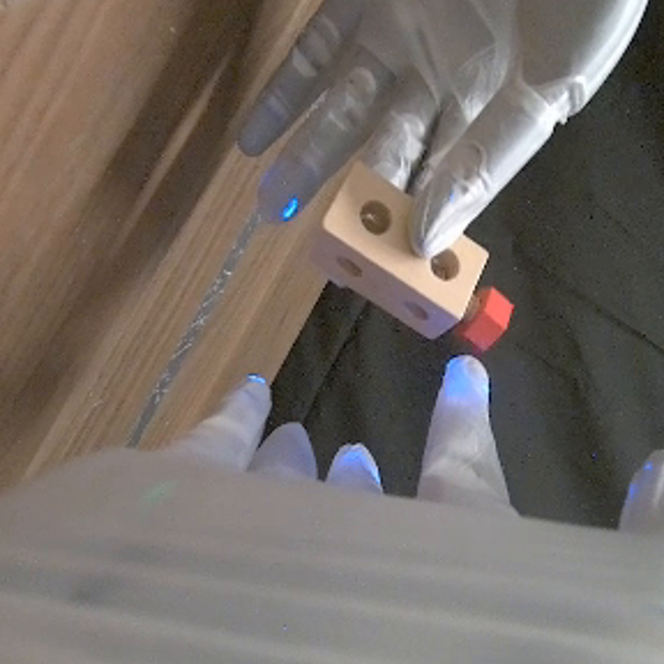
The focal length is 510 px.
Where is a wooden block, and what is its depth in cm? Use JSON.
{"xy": [404, 247], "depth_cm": 18.1}
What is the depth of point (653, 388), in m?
0.649
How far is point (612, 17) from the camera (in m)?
0.163
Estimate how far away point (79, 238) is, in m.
0.208
